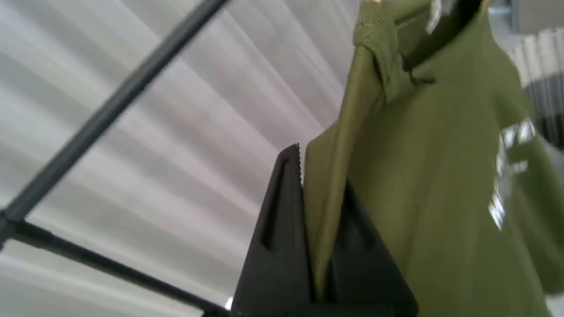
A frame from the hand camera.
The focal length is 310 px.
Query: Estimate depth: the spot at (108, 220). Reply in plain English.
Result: It's roughly 105.3 cm from the lens.
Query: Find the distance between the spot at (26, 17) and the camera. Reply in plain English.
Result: It's roughly 75.1 cm from the lens.
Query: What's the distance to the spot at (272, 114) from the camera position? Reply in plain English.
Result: Roughly 122.0 cm from the viewpoint.
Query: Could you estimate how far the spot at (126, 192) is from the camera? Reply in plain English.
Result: It's 105.4 cm away.
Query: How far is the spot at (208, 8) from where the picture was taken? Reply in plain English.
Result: I'd estimate 51.0 cm.
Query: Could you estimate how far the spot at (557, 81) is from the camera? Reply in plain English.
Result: I'd say 93.3 cm.
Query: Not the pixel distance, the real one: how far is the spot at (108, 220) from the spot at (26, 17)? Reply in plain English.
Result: approx 64.1 cm
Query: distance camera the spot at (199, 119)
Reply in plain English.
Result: Depth: 108.5 cm.
